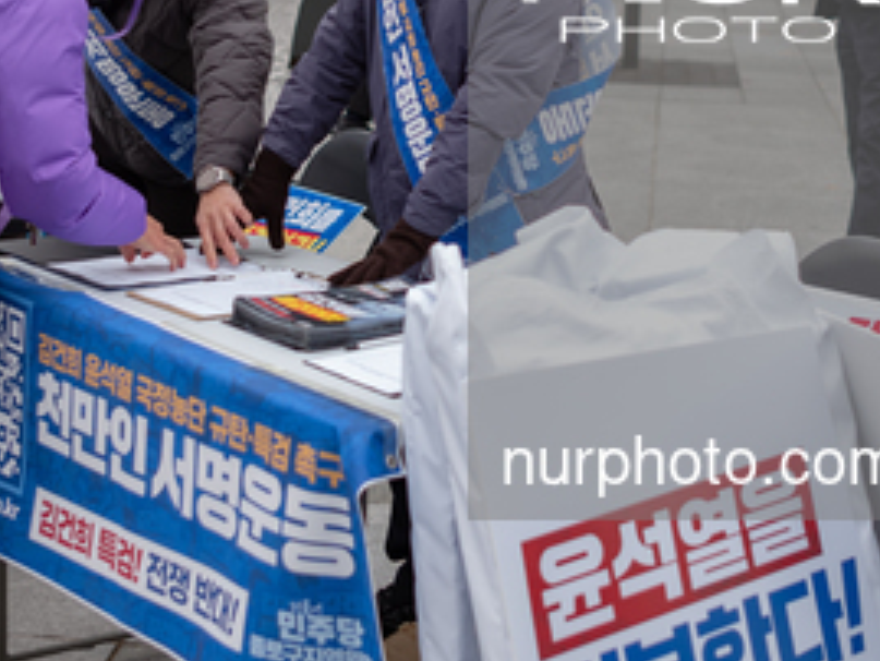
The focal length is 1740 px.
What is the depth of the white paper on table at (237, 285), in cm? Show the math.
Opposite edges: (129, 293), (326, 283)
Actual size ≈ 36.6 cm
Size in the image = √((326 − 129)² + (293 − 283)²) = 197 px
Distance from the camera = focal length × actual size ÷ size in the image = 1740 × 36.6 ÷ 197 = 323.3 cm
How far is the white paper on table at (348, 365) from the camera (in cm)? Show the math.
Opposite edges: (303, 359), (403, 359)
Actual size ≈ 15.6 cm
Size in the image = 403 − 303 = 100 px
Distance from the camera = focal length × actual size ÷ size in the image = 1740 × 15.6 ÷ 100 = 271.4 cm
